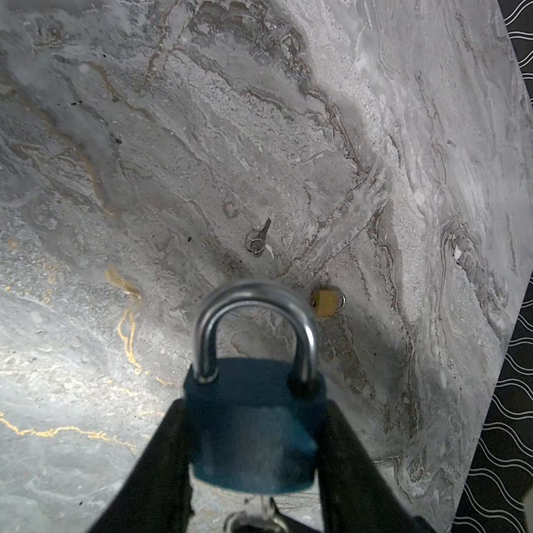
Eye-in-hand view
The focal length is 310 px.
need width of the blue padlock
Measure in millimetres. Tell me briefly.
Width-wise, the blue padlock comes in at 37 millimeters.
